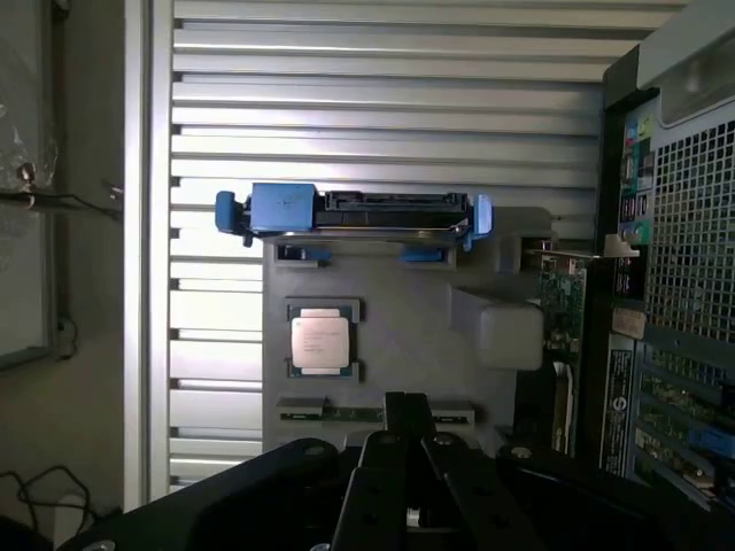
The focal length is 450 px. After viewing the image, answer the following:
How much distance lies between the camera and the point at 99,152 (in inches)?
45.31

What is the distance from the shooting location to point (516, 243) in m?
0.305

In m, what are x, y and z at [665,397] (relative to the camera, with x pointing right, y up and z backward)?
(0.187, -0.073, -0.280)

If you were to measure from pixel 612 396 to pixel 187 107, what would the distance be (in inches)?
15.36

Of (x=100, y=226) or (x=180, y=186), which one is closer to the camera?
(x=180, y=186)

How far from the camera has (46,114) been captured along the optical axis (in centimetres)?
107.7

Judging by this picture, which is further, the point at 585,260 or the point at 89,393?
the point at 89,393

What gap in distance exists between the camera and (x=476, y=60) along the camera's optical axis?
0.341 meters

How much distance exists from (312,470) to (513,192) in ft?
0.976

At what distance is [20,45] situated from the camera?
1.052 meters

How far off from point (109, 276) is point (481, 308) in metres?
1.213

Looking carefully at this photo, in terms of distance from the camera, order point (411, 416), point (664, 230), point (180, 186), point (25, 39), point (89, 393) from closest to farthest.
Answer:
1. point (411, 416)
2. point (664, 230)
3. point (180, 186)
4. point (25, 39)
5. point (89, 393)

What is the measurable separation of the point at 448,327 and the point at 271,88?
22.8 centimetres

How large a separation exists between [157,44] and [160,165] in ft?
0.306

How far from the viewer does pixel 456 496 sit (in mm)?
82

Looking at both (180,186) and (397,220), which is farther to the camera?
(180,186)

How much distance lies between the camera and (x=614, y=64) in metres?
0.311

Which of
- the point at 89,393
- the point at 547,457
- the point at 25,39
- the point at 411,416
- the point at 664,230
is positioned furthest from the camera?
the point at 89,393

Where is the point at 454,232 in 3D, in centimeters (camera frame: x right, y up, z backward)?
(3.9, 2.1, -20.0)

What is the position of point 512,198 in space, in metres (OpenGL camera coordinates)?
(0.112, 0.064, -0.346)

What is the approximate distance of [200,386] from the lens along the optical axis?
1.181ft

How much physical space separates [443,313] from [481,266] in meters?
0.045

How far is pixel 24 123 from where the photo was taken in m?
1.036
